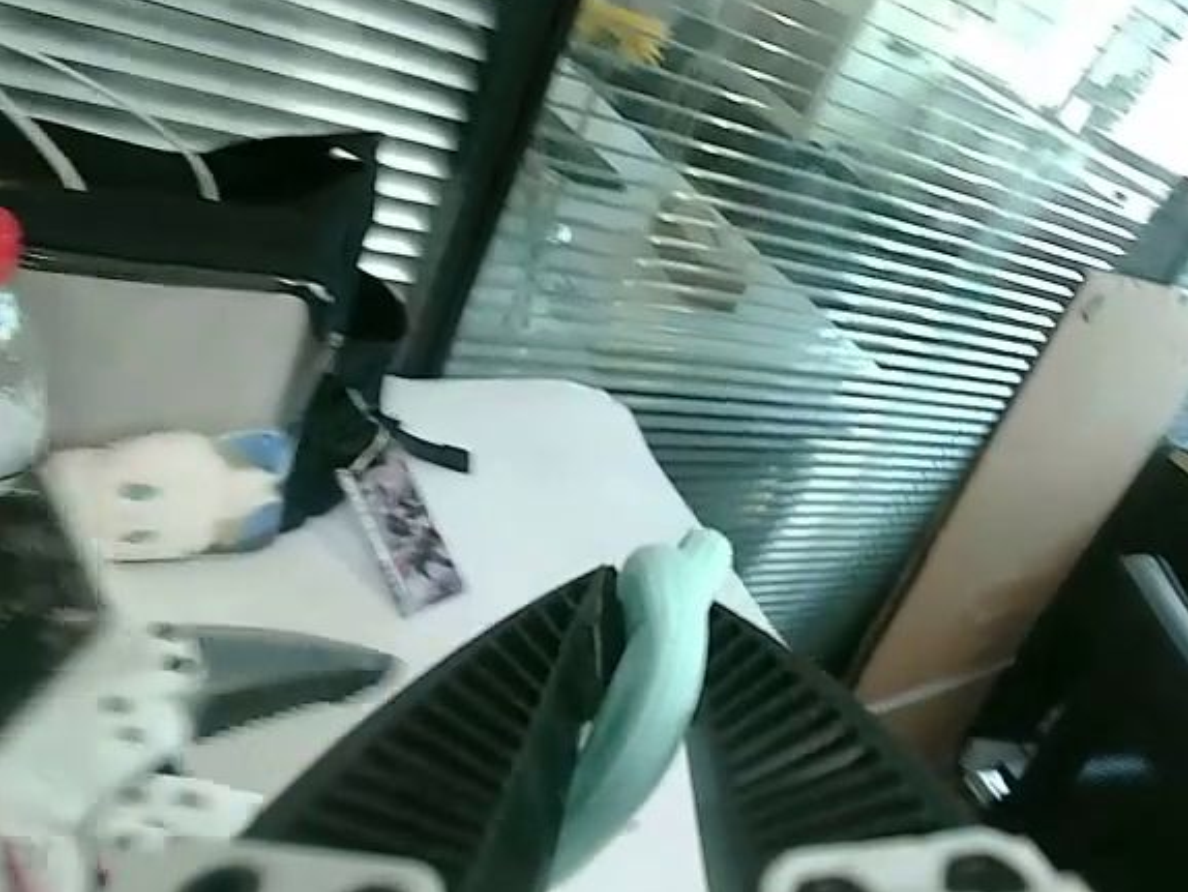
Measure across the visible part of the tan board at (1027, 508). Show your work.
Physical span ≈ 65.0 cm
Opposite edges: (912, 688), (1170, 288)
Span in pixels = √((1170 − 912)² + (688 − 288)²) = 476 px
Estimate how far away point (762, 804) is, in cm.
9.2
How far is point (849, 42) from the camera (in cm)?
75.8
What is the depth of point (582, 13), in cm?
64.8
